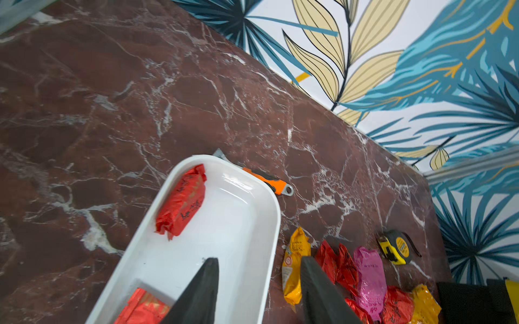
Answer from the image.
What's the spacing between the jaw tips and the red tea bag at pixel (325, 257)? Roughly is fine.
Around 0.28 m
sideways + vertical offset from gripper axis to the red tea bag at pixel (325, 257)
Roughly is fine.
Right by 0.12 m, down by 0.20 m
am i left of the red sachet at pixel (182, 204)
No
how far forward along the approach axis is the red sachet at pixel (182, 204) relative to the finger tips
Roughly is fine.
Around 0.12 m
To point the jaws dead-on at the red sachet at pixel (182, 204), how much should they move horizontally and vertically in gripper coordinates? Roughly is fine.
Left by 0.09 m, down by 0.06 m
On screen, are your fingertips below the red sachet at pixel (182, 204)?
Yes
